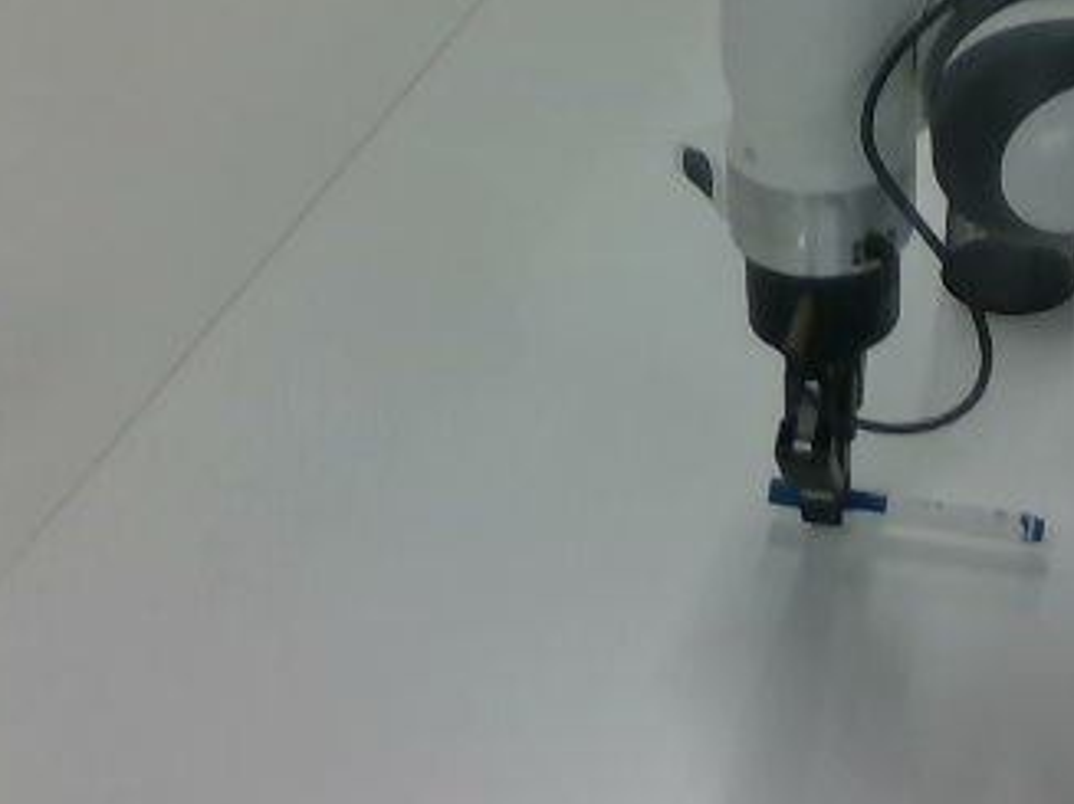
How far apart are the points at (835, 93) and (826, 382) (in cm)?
16.6
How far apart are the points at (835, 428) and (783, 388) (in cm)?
3.8
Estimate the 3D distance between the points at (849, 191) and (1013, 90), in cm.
12.5
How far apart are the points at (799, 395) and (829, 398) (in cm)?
1.5
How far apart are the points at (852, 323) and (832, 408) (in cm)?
5.1
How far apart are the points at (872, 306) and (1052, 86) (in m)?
0.194
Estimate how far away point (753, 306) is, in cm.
96.4
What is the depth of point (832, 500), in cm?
103.3
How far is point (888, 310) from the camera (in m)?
0.953
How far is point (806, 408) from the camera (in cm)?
96.9
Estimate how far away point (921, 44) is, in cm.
86.1
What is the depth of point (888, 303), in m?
0.951
